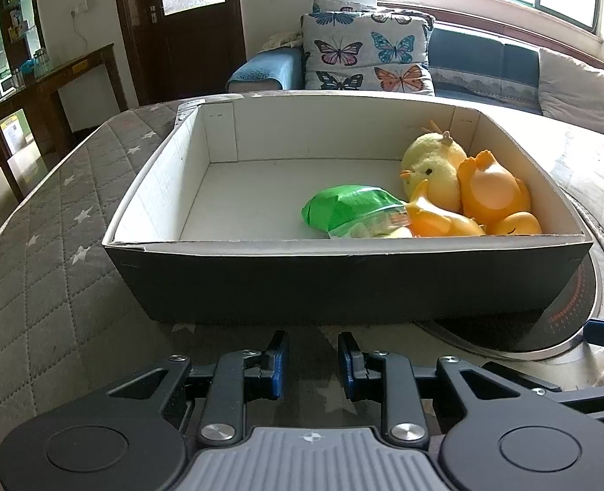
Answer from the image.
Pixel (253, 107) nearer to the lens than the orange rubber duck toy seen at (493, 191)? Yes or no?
No
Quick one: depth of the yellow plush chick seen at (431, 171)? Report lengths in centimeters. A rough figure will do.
That's 22 cm.
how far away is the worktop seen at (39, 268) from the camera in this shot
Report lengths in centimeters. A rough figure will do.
That's 24 cm.
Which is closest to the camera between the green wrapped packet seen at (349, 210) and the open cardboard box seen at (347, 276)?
The nearer one is the open cardboard box.
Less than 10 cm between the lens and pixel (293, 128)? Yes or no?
No
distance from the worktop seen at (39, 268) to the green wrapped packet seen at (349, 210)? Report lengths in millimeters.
The distance is about 293 mm.
